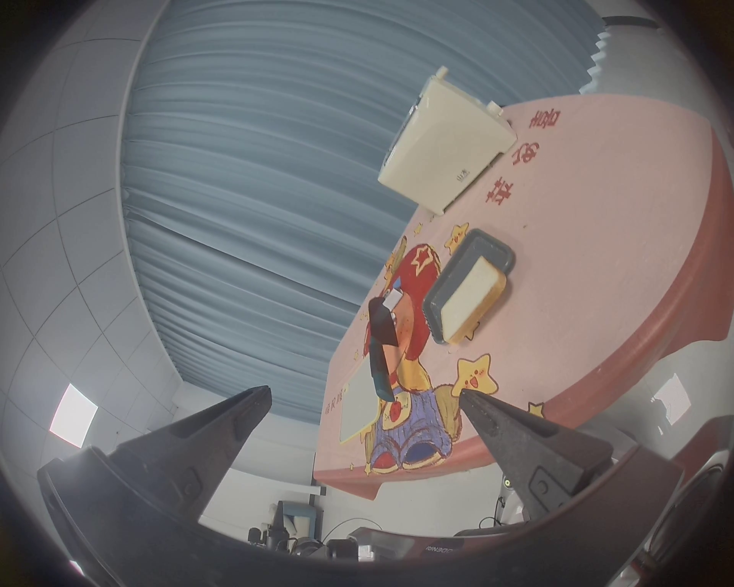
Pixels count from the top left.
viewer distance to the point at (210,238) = 42.3 in
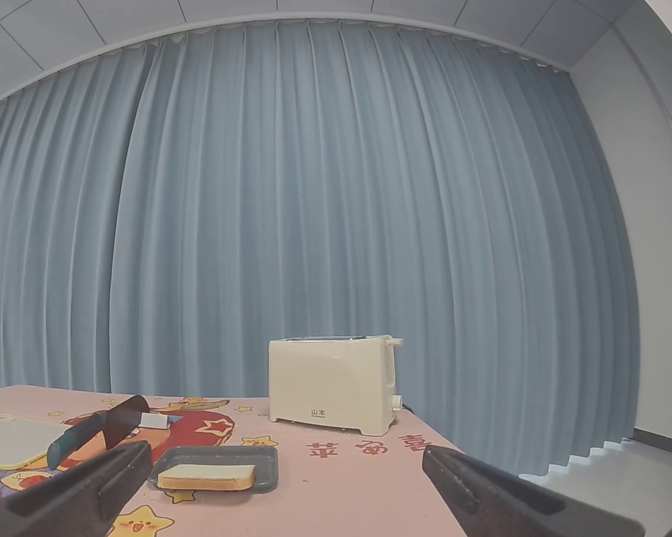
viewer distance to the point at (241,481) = 8.6 in
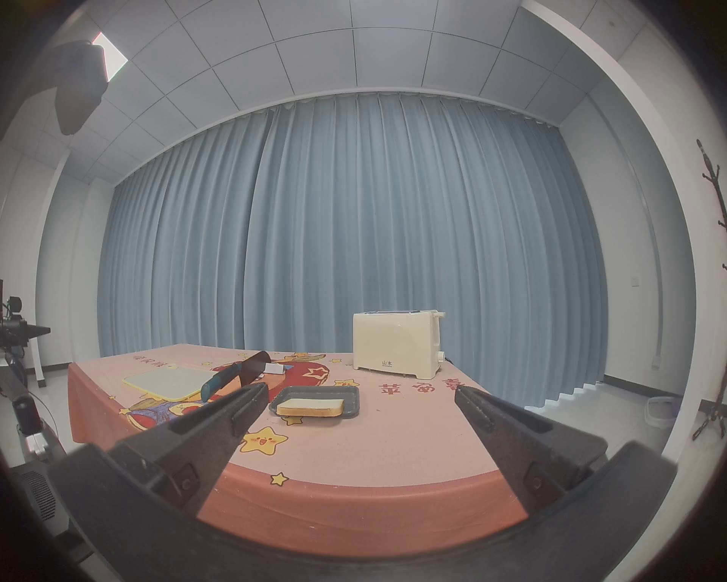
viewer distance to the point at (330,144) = 49.6 in
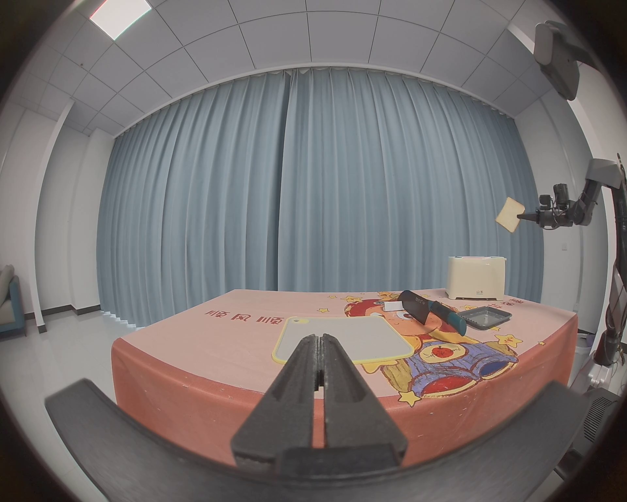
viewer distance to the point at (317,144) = 47.3 in
